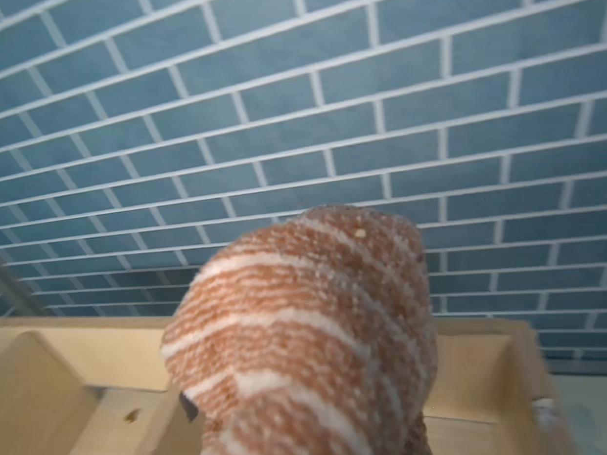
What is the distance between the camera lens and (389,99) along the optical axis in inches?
13.84

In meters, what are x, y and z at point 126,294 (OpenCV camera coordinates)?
(-0.372, 0.131, 0.665)

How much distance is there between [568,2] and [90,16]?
455mm

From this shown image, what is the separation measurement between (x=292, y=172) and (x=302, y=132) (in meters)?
0.05

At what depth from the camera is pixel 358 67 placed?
0.34 m

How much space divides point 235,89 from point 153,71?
0.10 metres

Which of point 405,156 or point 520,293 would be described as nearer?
point 405,156

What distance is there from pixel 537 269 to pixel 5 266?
923 mm

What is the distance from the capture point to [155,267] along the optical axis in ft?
1.96

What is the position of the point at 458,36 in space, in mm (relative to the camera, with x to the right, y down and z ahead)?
(139, -161, 307)

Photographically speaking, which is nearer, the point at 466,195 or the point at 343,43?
the point at 343,43

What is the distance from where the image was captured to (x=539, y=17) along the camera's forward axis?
288 mm

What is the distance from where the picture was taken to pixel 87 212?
534 millimetres

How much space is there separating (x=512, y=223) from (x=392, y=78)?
0.22 m

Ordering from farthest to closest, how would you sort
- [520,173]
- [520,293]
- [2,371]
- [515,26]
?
[520,293] > [520,173] > [515,26] > [2,371]

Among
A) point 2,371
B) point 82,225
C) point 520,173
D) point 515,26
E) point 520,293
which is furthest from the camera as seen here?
point 82,225

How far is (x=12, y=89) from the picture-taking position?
409 millimetres

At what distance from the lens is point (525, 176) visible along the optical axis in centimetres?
37.4

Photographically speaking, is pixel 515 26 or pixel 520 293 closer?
pixel 515 26

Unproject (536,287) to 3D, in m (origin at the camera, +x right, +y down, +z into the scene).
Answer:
(0.306, 0.074, 0.460)

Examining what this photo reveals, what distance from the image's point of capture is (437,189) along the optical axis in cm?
40.0

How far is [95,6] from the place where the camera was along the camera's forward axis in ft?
1.10

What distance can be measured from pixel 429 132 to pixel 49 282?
78.2cm
